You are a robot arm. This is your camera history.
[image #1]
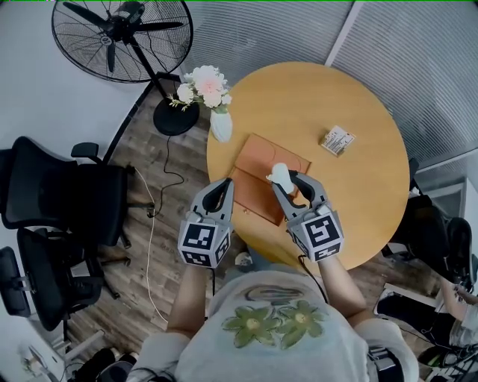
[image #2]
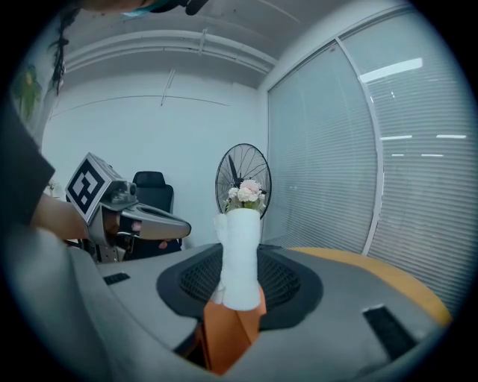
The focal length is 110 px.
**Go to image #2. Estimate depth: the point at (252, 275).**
9.7 centimetres

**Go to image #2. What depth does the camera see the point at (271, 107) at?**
129.5 centimetres

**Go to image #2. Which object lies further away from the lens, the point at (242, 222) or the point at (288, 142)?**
The point at (288, 142)

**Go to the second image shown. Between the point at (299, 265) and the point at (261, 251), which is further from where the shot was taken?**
The point at (261, 251)

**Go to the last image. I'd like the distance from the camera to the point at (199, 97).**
126.2 centimetres

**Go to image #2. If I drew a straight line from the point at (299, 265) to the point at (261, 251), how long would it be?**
4.1 centimetres

